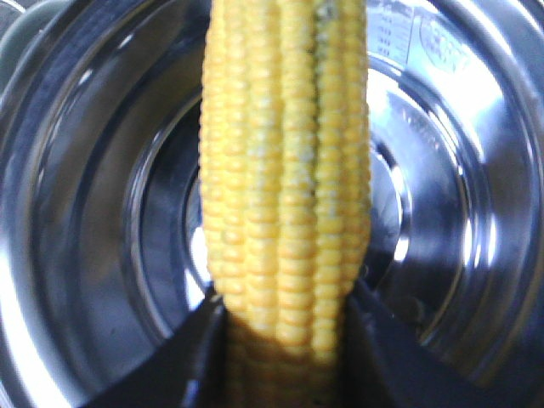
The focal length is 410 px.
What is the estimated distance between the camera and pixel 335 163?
9.4 cm

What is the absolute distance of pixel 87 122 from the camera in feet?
0.68

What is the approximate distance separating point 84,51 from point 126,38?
0.02m

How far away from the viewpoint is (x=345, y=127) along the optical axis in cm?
9.6

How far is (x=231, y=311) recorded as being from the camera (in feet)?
0.31

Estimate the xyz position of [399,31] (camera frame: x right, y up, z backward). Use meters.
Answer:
(0.055, 0.073, -0.187)

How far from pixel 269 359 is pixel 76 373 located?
11.0 cm

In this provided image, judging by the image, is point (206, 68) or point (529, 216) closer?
point (206, 68)

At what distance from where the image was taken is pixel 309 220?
9.3 cm

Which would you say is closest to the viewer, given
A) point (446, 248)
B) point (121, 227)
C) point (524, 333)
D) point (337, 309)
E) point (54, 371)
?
point (337, 309)

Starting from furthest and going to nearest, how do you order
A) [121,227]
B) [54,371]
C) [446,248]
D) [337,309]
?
1. [121,227]
2. [446,248]
3. [54,371]
4. [337,309]

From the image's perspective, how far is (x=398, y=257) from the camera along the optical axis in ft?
0.74

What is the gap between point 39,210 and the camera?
189 mm

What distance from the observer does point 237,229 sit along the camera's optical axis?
96 mm

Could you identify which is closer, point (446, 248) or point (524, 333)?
point (524, 333)

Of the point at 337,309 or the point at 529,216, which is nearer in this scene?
the point at 337,309

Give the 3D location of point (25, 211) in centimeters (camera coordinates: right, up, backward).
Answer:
(-11.0, -0.7, -18.4)

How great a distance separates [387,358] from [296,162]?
43 millimetres

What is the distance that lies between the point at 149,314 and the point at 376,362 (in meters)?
0.18

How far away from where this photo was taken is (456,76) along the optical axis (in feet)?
0.59

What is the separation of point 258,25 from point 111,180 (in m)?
0.16

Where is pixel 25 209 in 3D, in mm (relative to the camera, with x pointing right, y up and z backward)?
(-110, -6, -185)

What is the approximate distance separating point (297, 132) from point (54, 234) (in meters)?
0.15
